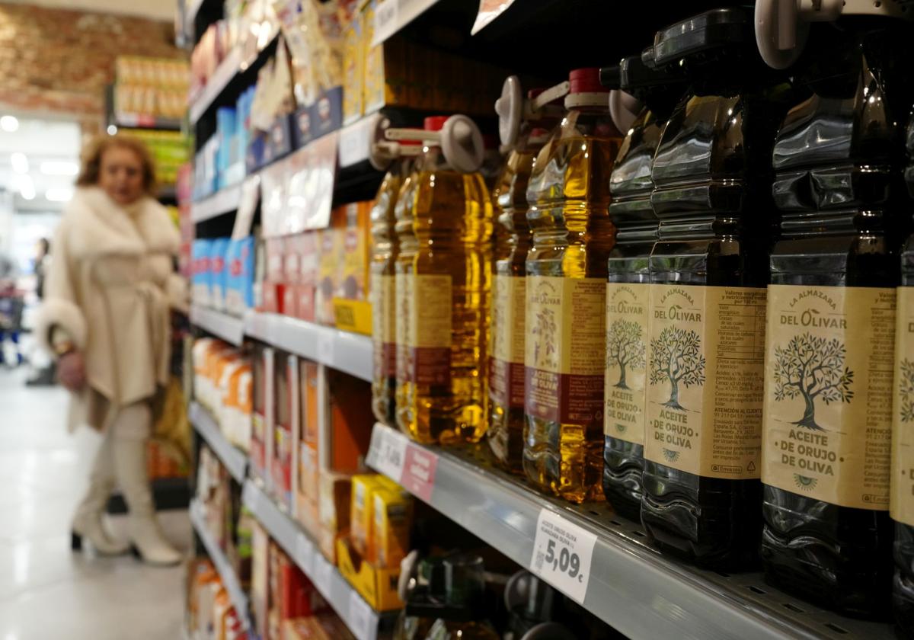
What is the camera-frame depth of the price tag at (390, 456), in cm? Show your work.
Opposite edges: (391, 428), (382, 474)
True size across the view: about 6.8 cm
Apparent size = sqrt((391 - 382)^2 + (474 - 428)^2) = 47 px
Focal length: about 820 px
Depth = focal length * true size / apparent size = 820 * 6.8 / 47 = 118.6 cm
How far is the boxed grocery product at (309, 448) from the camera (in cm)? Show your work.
Opposite edges: (310, 361), (307, 529)
True size across the view: about 35.9 cm
Apparent size = sqrt((310 - 307)^2 + (529 - 361)^2) = 168 px
Depth = focal length * true size / apparent size = 820 * 35.9 / 168 = 175.2 cm
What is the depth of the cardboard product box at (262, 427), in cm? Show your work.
Opposite edges: (264, 346), (261, 485)
True size across the view: about 36.5 cm
Apparent size = sqrt((264 - 261)^2 + (485 - 346)^2) = 139 px
Depth = focal length * true size / apparent size = 820 * 36.5 / 139 = 215.3 cm
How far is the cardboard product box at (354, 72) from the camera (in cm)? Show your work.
Opposite edges: (354, 8), (354, 119)
True size across the view: about 19.7 cm
Apparent size = 119 - 8 = 111 px
Depth = focal length * true size / apparent size = 820 * 19.7 / 111 = 145.5 cm
